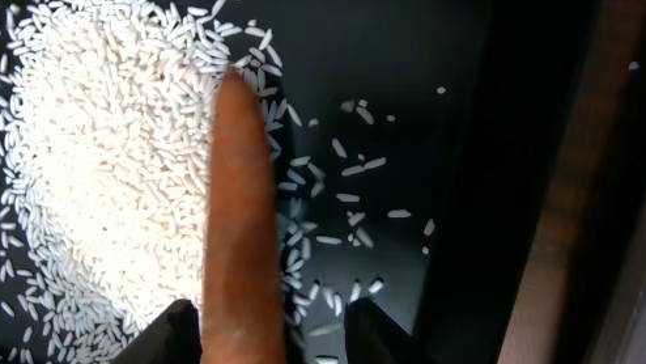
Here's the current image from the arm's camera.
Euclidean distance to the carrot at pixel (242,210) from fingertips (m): 0.032
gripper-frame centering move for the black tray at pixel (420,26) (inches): right 1.7 / up 2.2
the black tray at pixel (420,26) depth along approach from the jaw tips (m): 0.051
